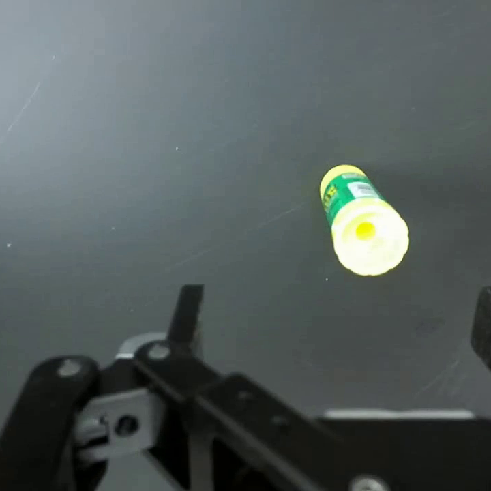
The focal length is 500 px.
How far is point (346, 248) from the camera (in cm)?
21.4
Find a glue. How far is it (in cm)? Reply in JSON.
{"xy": [369, 227], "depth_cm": 21.6}
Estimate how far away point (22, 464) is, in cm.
8.2
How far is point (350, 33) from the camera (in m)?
0.29
